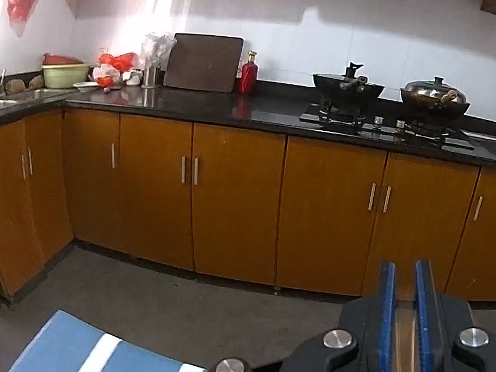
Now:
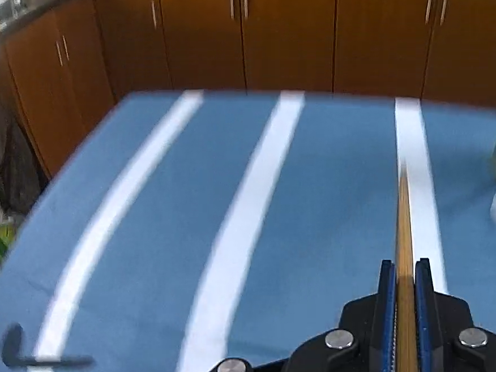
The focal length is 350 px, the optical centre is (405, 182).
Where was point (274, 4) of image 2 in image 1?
[223, 176]
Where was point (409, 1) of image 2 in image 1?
[353, 189]
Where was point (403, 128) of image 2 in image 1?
out of view
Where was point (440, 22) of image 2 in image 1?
[384, 209]
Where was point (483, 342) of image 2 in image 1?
on the gripper
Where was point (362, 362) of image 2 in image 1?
on the gripper
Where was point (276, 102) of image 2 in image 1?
out of view
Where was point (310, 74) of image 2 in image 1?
[253, 250]
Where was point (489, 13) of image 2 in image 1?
[433, 202]
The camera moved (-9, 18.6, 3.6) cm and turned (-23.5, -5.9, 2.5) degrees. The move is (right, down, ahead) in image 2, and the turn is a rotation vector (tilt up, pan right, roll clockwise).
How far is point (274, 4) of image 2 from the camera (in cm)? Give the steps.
In image 1: (223, 176)
Lens distortion: too large to triangulate
Depth ≈ 113.6 cm
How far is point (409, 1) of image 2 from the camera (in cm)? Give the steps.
In image 1: (353, 189)
Lens distortion: too large to triangulate
Depth ≈ 119.9 cm
